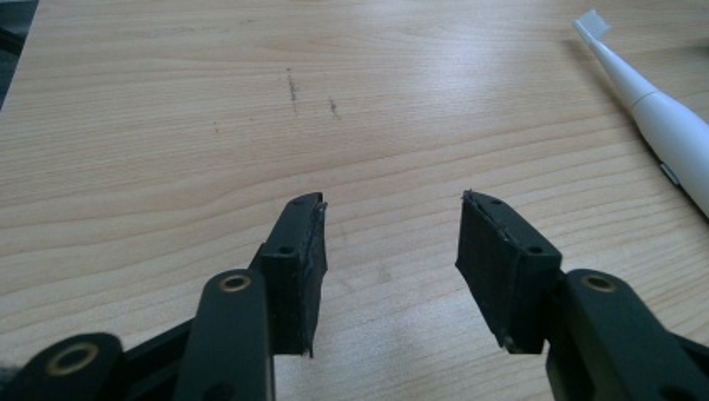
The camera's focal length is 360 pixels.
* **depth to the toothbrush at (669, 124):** 0.19 m
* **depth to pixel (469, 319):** 0.14 m
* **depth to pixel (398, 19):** 0.25 m
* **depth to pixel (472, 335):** 0.14 m
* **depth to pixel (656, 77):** 0.24 m
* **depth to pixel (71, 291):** 0.14 m
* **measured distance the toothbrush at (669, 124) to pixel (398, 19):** 0.17 m
